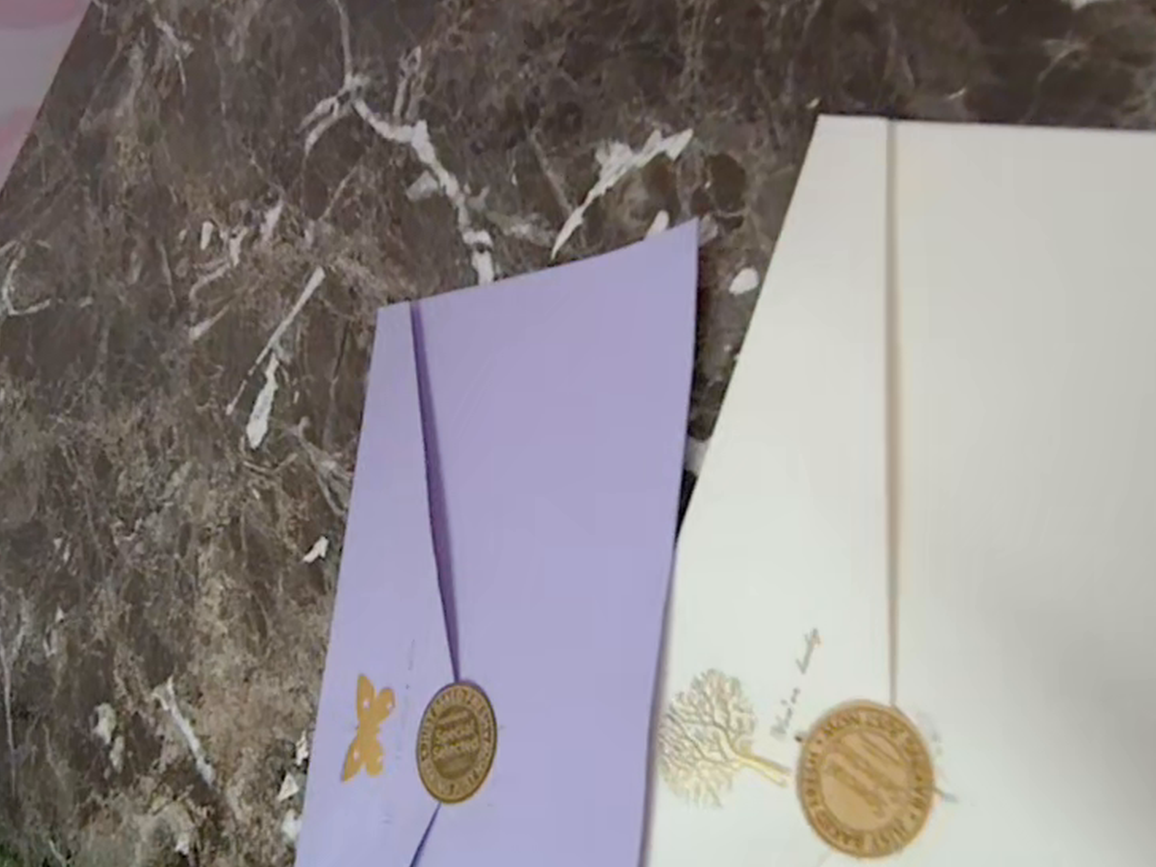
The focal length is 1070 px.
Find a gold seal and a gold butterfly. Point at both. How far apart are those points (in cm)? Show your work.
Gold seal: at (867, 767), depth: about 18.8 cm
Gold butterfly: at (370, 696), depth: about 27.4 cm
Offset across the image: about 10.0 cm
Depth offset = 27.4 - 18.8 = 8.6 cm
Straight-line distance = sqrt(offset across the image^2 + depth offset^2) = sqrt(10.0^2 + 8.6^2) = 13.2 cm
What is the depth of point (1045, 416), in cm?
18.0
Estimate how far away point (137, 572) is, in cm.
36.5
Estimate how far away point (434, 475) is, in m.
0.274
